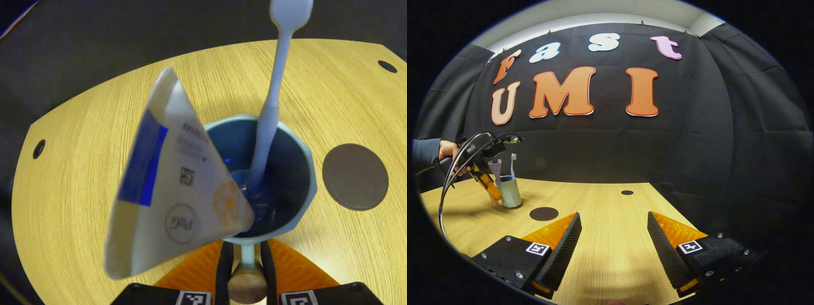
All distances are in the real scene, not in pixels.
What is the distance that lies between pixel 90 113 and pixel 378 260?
615 mm

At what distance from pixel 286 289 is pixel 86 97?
57.4 centimetres

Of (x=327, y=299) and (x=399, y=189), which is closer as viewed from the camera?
(x=327, y=299)

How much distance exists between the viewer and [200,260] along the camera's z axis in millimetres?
99

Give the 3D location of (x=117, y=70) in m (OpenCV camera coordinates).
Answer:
(-0.221, -0.225, 0.405)

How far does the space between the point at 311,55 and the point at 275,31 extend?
0.106 m

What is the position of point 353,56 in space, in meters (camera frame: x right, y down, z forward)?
(0.339, -0.278, 0.311)

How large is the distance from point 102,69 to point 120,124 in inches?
7.63

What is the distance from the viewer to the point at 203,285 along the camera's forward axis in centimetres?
7.3

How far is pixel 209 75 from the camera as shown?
355 millimetres

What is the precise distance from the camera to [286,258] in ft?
0.296

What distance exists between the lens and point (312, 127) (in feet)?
0.806

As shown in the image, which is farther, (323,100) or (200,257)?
(323,100)

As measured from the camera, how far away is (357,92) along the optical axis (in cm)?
25.9

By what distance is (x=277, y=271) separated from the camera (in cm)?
8.0

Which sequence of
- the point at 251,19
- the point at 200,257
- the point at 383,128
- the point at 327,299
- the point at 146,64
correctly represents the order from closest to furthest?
the point at 327,299
the point at 200,257
the point at 383,128
the point at 251,19
the point at 146,64

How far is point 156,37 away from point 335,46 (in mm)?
424

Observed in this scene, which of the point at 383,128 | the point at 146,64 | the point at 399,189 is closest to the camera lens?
the point at 399,189

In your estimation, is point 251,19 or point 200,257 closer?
point 200,257

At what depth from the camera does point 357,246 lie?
0.151 meters

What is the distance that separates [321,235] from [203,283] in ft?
0.556

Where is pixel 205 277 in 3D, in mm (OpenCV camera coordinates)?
(-3, 72, 81)

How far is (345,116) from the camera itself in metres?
0.241
